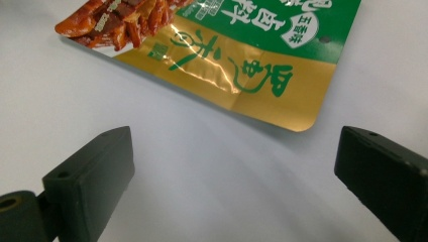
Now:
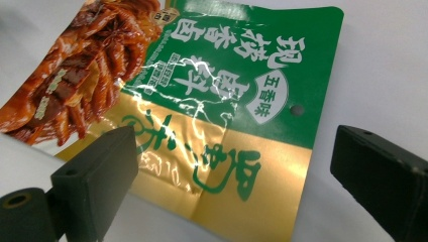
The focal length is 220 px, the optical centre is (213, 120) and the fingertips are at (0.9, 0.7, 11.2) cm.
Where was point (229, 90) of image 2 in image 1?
[267, 24]
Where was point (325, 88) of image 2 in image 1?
[350, 26]
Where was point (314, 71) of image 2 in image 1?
[341, 14]
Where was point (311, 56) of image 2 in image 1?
[340, 4]
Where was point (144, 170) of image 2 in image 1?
[192, 72]
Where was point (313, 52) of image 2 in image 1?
[341, 1]
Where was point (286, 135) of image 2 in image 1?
[314, 55]
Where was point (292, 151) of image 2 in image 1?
[319, 66]
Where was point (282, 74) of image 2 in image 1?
[314, 15]
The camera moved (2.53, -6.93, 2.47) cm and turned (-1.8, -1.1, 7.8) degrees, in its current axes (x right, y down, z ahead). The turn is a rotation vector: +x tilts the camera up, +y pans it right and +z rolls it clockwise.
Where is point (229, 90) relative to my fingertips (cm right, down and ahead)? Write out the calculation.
Same point in image 1: (267, 24)
Lens distortion: small
Corrected for the turn = (267, 24) rotated by (1.8, 1.1, -7.8) degrees = (258, 8)
Disparity in y = 8 − 90 = -82 px
Pixels from centre = 8 − 120 = -112 px
Depth = (focal length × move down − pixels from centre × move ahead) / disparity = (220 × (-6.93) − (-112) × 2.47) / (-82) = (-1524.6 − (-276.64)) / (-82) = -1247.96 / (-82) = 15.2 cm
Right of the camera = (x − centre x) × depth / focal length = (229 − 213) × 15.2 / 220 = 1.1 cm
Down from the camera = (y − centre y) × depth / focal length = (90 − 120) × 15.2 / 220 = -2.1 cm
From the fingertips = (right, down, depth) − fingertips = (1.1, -2.1, 15.2) − (0.9, 0.7, 11.2) = (0.2, -2.8, 4.0) cm
Would closing now pinch that exact spot? no
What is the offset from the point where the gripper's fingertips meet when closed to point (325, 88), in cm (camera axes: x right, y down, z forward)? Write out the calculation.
Same point in image 1: (350, 26)
Lens distortion: small
Corrected for the turn = (350, 26) rotated by (1.8, 1.1, -7.8) degrees = (343, -2)
Disparity in y = -2 − 88 = -90 px
Pixels from centre = -2 − 120 = -122 px
Depth = (focal length × move down − pixels from centre × move ahead) / disparity = (220 × (-6.93) − (-122) × 2.47) / (-90) = (-1524.6 − (-301.34)) / (-90) = -1223.26 / (-90) = 13.6 cm
Right of the camera = (x − centre x) × depth / focal length = (325 − 213) × 13.6 / 220 = 6.9 cm
Down from the camera = (y − centre y) × depth / focal length = (88 − 120) × 13.6 / 220 = -2.0 cm
From the fingertips = (right, down, depth) − fingertips = (6.9, -2.0, 13.6) − (0.9, 0.7, 11.2) = (6.0, -2.7, 2.4) cm
Would closing now pinch that exact spot? no
